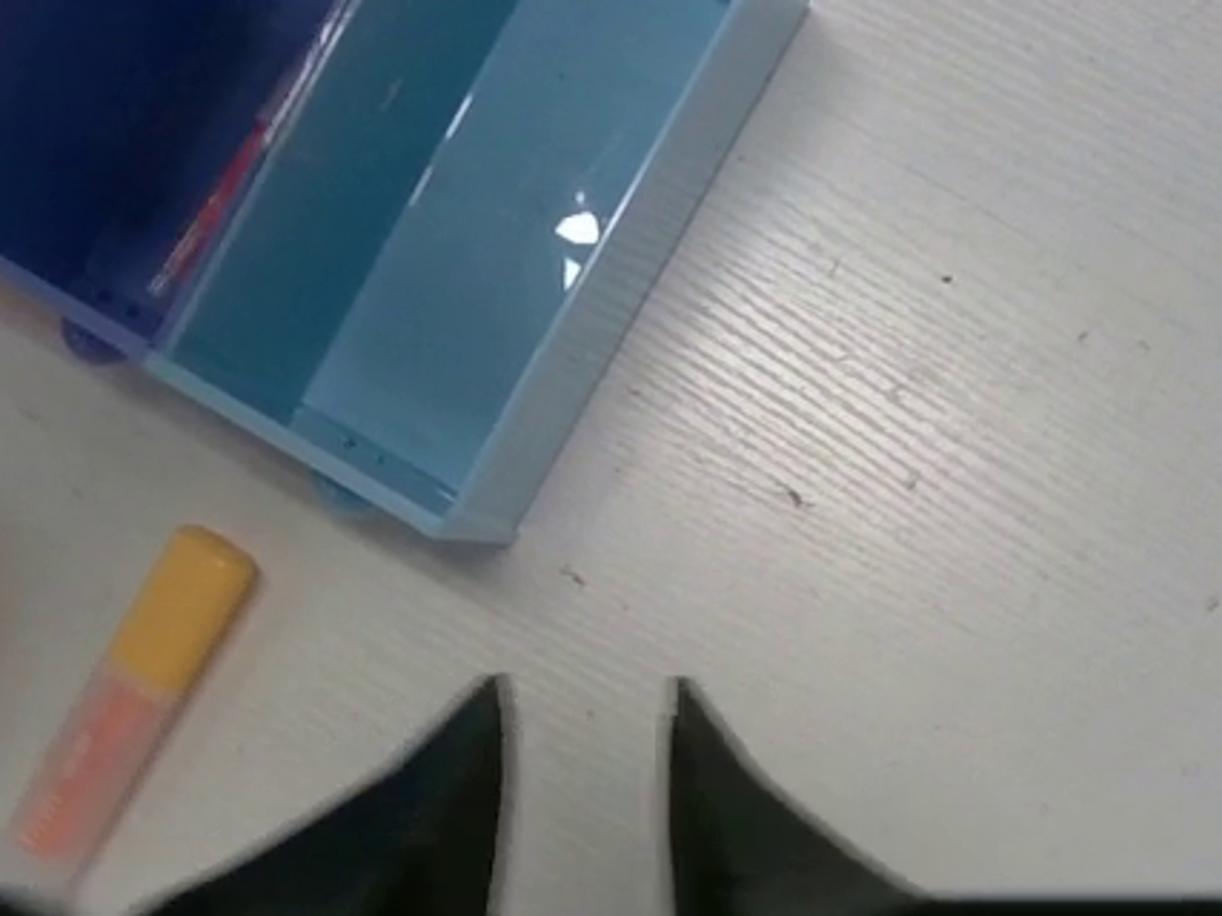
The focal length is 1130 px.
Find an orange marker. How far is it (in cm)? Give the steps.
Location: (184, 611)
Opposite edges: (85, 696), (159, 740)
Size in the image = √((159 - 85)² + (740 - 696)²) = 86 px
Actual size ≈ 2.2 cm
Distance = focal length × actual size / size in the image = 1130 × 2.2 / 86 = 28.9 cm
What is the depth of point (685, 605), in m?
0.298
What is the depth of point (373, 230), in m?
0.291
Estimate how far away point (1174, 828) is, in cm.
28.5
